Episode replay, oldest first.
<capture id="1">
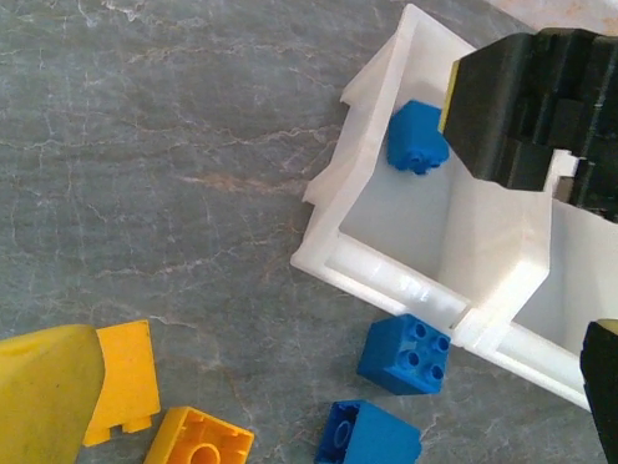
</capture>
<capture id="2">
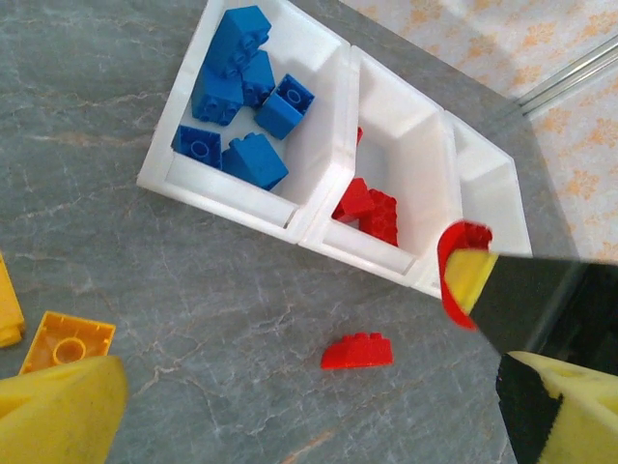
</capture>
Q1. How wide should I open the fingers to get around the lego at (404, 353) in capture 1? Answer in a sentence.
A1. The span of the lego at (404, 353) in capture 1 from edge to edge is 48 mm.

